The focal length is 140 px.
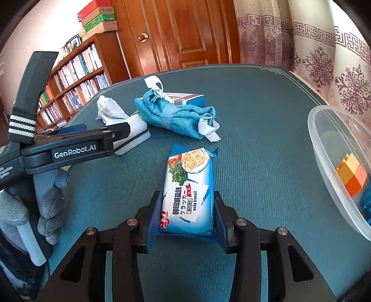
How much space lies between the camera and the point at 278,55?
0.339 metres

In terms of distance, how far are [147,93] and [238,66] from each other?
0.381 metres

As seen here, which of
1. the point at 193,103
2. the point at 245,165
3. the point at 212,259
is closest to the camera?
the point at 212,259

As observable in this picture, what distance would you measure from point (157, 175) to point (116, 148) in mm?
80

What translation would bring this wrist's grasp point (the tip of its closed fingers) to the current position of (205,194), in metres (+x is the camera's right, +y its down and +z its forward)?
(0.014, -0.008, -0.020)

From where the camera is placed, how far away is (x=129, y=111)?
28.2 centimetres

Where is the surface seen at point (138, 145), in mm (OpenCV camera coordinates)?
(-69, -17, 200)

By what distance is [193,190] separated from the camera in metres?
0.113

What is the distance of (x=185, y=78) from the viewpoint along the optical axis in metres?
0.355

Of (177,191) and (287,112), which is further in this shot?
(287,112)

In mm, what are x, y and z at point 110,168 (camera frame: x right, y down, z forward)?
(-107, 15, 181)

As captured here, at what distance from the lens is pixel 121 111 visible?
0.721ft

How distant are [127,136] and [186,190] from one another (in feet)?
0.323

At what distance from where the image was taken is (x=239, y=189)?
12.9 cm

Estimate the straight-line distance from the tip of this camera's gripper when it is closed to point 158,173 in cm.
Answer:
4.9

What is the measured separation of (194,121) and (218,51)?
2.932ft

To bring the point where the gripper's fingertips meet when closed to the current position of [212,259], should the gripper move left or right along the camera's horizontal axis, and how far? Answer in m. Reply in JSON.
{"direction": "right", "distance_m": 0.020}

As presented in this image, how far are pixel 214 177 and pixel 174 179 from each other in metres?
0.043

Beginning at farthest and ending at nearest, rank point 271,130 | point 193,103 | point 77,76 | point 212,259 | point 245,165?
point 77,76 → point 193,103 → point 271,130 → point 245,165 → point 212,259

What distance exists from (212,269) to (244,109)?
22.1cm

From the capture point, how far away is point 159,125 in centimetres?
18.2

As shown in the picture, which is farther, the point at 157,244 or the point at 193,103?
the point at 193,103

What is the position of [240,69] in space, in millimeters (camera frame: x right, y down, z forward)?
(168, -269, 355)

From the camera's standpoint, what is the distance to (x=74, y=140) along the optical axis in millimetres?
87

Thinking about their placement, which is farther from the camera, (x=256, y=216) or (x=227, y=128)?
(x=227, y=128)

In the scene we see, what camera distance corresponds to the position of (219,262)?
0.293 feet

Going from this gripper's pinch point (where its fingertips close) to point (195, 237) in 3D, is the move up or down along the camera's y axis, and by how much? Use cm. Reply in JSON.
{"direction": "down", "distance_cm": 2.1}
